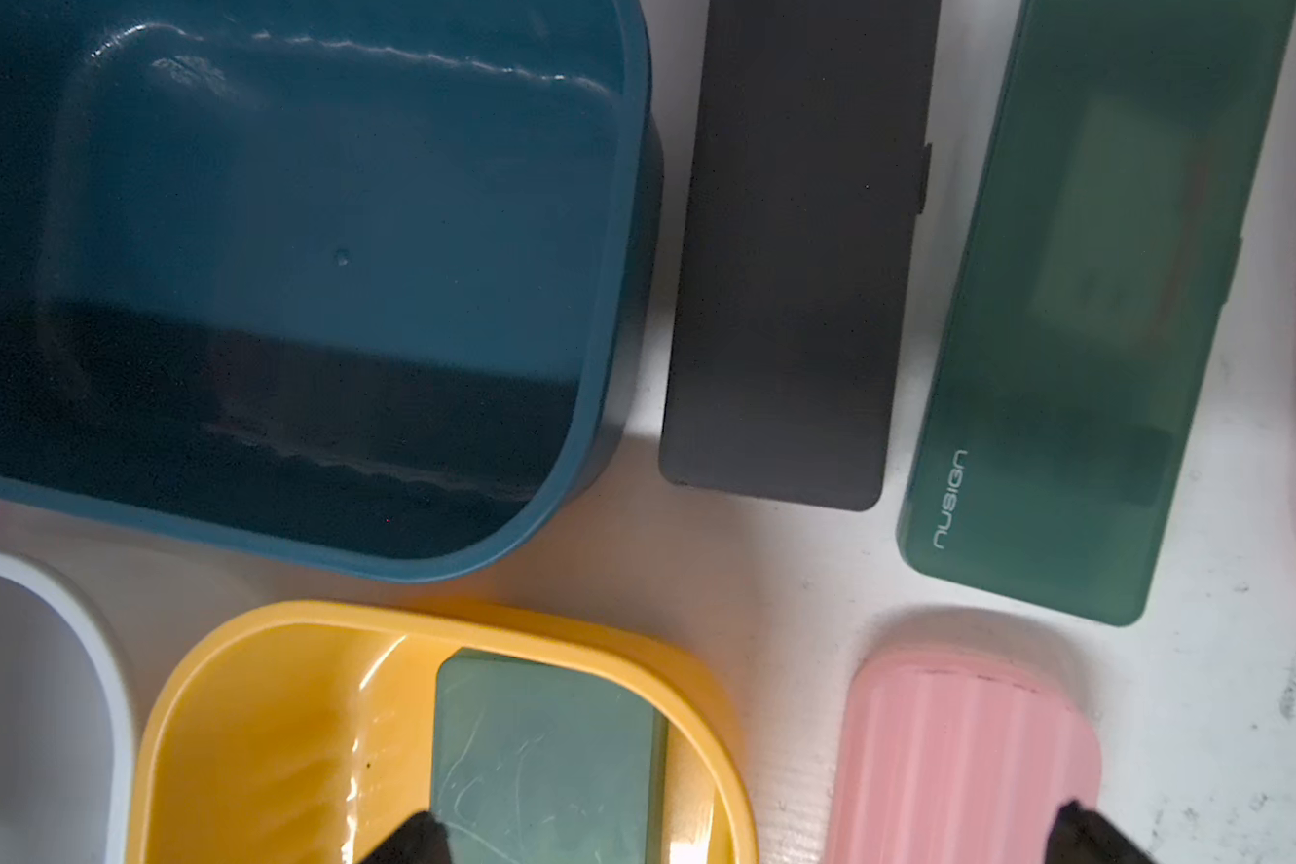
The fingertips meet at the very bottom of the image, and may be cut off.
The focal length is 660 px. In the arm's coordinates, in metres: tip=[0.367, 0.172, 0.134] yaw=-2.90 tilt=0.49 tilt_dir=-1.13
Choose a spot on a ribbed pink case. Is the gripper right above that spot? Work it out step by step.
Ribbed pink case: at (943, 804)
Going straight down, the gripper lands at: (788, 639)
Offset right in the image ≈ 0.048 m
Offset up in the image ≈ -0.043 m
Image right, in the arm's axes = (cos(yaw), sin(yaw)) = (cos(-2.90), sin(-2.90)) = (-0.971, -0.239)
Image up, in the arm's axes = (-sin(yaw), cos(yaw)) = (0.239, -0.971)
Move = offset right × image right + offset up × image up = 0.048 × (-0.971, -0.239) + (-0.043) × (0.239, -0.971) = (-0.057, 0.030) m
Goal = tip + move = (0.367, 0.172) + (-0.057, 0.030) = (0.310, 0.202) m
Distance to move = √((-0.057)² + 0.030²) = 0.064 m
Lined up (within 0.02 m)? 0.064 ≥ 0.02, so no
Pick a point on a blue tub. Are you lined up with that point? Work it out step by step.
Blue tub: at (318, 246)
Going straight down, the gripper lands at: (788, 639)
Offset right in the image ≈ -0.164 m
Offset up in the image ≈ 0.124 m
Image right, in the arm's axes = (cos(yaw), sin(yaw)) = (cos(-2.90), sin(-2.90)) = (-0.971, -0.239)
Image up, in the arm's axes = (-sin(yaw), cos(yaw)) = (0.239, -0.971)
Move = offset right × image right + offset up × image up = -0.164 × (-0.971, -0.239) + 0.124 × (0.239, -0.971) = (0.189, -0.081) m
Goal = tip + move = (0.367, 0.172) + (0.189, -0.081) = (0.556, 0.091) m
Distance to move = √(0.189² + (-0.081)²) = 0.206 m
Lined up (within 0.02 m)? 0.206 ≥ 0.02, so no
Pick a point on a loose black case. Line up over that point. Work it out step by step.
Loose black case: at (801, 196)
Going straight down, the gripper lands at: (788, 639)
Offset right in the image ≈ 0.004 m
Offset up in the image ≈ 0.127 m
Image right, in the arm's axes = (cos(yaw), sin(yaw)) = (cos(-2.90), sin(-2.90)) = (-0.971, -0.239)
Image up, in the arm's axes = (-sin(yaw), cos(yaw)) = (0.239, -0.971)
Move = offset right × image right + offset up × image up = 0.004 × (-0.971, -0.239) + 0.127 × (0.239, -0.971) = (0.026, -0.124) m
Goal = tip + move = (0.367, 0.172) + (0.026, -0.124) = (0.393, 0.048) m
Distance to move = √(0.026² + (-0.124)²) = 0.127 m
Already lined up (within 0.02 m)? 0.127 ≥ 0.02, so no
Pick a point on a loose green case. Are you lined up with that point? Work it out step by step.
Loose green case: at (1093, 296)
Going straight down, the gripper lands at: (788, 639)
Offset right in the image ≈ 0.087 m
Offset up in the image ≈ 0.098 m
Image right, in the arm's axes = (cos(yaw), sin(yaw)) = (cos(-2.90), sin(-2.90)) = (-0.971, -0.239)
Image up, in the arm's axes = (-sin(yaw), cos(yaw)) = (0.239, -0.971)
Move = offset right × image right + offset up × image up = 0.087 × (-0.971, -0.239) + 0.098 × (0.239, -0.971) = (-0.061, -0.116) m
Goal = tip + move = (0.367, 0.172) + (-0.061, -0.116) = (0.306, 0.056) m
Distance to move = √((-0.061)² + (-0.116)²) = 0.131 m
Lined up (within 0.02 m)? 0.131 ≥ 0.02, so no
